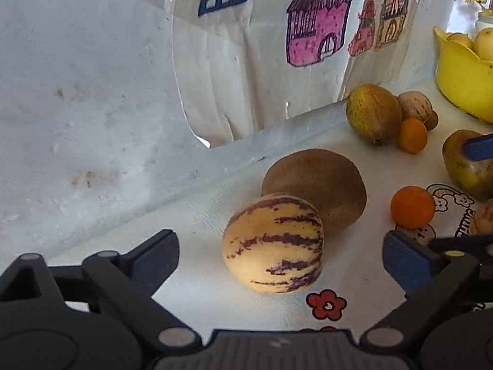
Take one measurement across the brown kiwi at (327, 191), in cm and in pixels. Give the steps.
Actual size: about 6.2 cm
Edge pixels: (278, 160), (361, 214)
Apparent size = sqrt((361 - 278)^2 + (214 - 160)^2) = 99 px
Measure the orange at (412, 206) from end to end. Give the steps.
Actual size: about 3.2 cm
Edge pixels: (412, 185), (412, 230)
Apparent size = 230 - 185 = 45 px
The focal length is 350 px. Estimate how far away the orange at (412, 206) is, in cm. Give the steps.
Distance from the camera = focal length * actual size / apparent size = 350 * 3.2 / 45 = 24.9 cm
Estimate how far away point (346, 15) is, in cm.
28.2
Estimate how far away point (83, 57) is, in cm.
14.0
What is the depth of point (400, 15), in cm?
37.4
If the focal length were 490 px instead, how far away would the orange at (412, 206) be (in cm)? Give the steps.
Distance from the camera = focal length * actual size / apparent size = 490 * 3.2 / 45 = 34.8 cm
